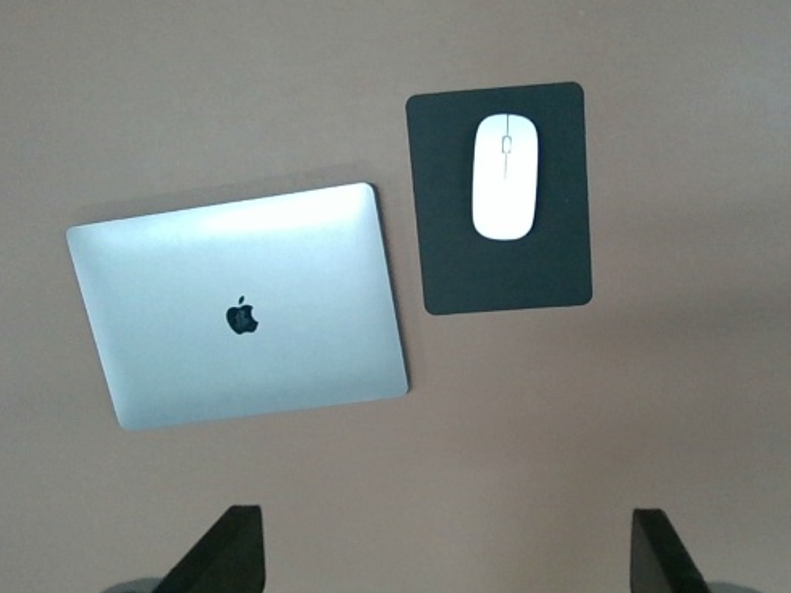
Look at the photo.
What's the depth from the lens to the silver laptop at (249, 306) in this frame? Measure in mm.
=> 611 millimetres
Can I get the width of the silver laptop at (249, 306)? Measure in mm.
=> 212 millimetres
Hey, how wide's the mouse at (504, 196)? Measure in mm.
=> 58 millimetres
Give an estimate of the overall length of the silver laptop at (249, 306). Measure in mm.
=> 306 millimetres
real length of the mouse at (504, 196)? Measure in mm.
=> 115 millimetres
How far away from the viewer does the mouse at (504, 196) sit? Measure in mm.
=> 580 millimetres
